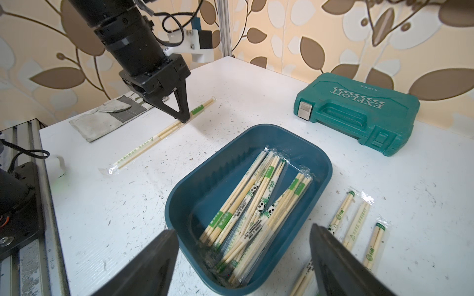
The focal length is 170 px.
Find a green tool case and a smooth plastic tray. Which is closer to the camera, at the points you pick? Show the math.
Green tool case: at (369, 112), depth ≈ 37.6 cm
Smooth plastic tray: at (200, 193), depth ≈ 29.2 cm
Compare the depths: 29.2 < 37.6
Answer: smooth plastic tray
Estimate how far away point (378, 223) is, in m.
0.261
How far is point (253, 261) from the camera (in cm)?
23.0
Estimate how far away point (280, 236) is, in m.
0.250
